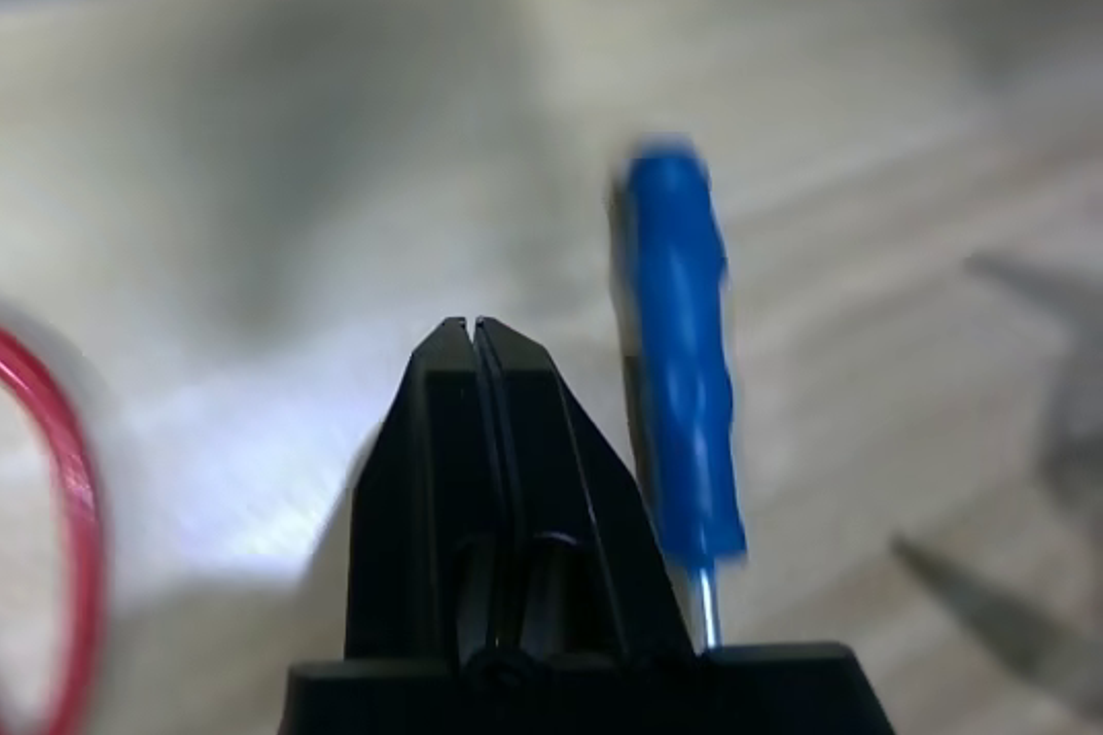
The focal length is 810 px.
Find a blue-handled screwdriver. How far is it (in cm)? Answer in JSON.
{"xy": [675, 260], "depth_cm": 17.1}
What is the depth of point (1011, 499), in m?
0.19
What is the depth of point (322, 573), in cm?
15.5
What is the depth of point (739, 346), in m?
0.19
